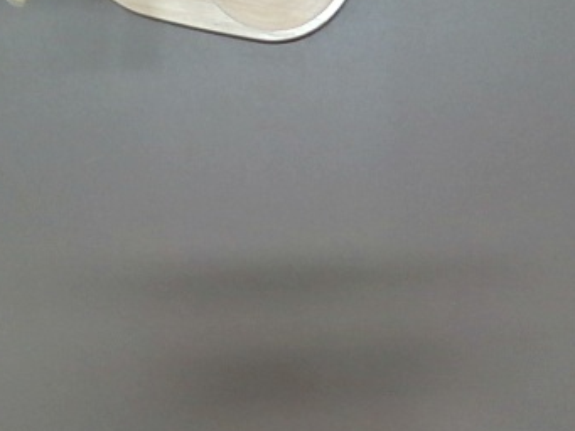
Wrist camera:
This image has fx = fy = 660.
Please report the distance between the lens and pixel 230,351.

About 58.7 centimeters.

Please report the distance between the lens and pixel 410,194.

About 55.7 centimeters.

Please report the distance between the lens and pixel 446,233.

About 56.1 centimeters.

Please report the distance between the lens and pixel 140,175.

About 56.7 centimeters.

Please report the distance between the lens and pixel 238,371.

About 59.0 centimeters.

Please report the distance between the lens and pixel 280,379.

About 59.0 centimeters.

